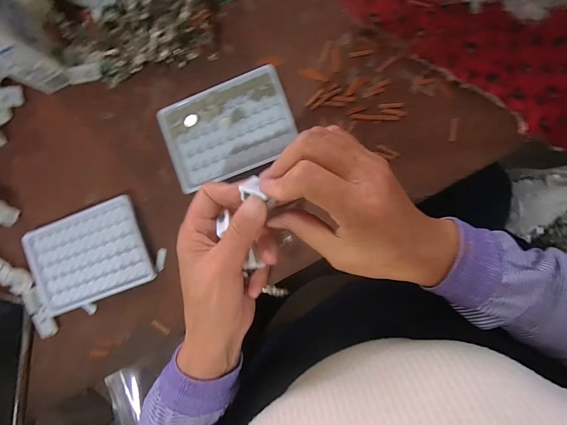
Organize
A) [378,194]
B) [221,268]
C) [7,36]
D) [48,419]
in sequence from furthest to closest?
1. [48,419]
2. [7,36]
3. [221,268]
4. [378,194]

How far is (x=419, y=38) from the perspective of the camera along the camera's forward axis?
0.31 m

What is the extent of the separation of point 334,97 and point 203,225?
18.5 centimetres

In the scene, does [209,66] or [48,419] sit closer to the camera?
[209,66]

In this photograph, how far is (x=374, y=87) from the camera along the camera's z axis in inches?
12.92

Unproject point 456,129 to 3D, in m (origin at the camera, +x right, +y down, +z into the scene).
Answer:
(0.167, -0.079, 0.317)

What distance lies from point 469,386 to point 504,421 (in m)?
0.02

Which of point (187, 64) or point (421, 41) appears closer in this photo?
point (421, 41)

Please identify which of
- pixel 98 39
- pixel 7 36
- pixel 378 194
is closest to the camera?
pixel 378 194

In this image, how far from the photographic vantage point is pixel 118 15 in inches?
12.93

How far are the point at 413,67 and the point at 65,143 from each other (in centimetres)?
39.0

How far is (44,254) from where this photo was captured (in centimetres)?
37.0

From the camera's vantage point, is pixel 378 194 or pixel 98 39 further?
pixel 98 39

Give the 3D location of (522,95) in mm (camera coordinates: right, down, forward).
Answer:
(218, -107, 301)

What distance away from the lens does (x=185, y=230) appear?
263 mm

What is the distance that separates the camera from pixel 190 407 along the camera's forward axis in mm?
265

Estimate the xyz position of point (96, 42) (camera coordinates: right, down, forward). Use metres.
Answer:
(-0.200, -0.182, 0.353)

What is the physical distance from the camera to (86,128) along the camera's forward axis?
38.0 cm

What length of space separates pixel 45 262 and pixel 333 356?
327 mm

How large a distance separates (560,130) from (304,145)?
0.26 meters

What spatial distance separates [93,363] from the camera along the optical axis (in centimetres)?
37.2

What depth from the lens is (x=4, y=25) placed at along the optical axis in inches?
11.86

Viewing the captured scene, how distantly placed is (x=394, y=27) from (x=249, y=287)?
0.919 ft
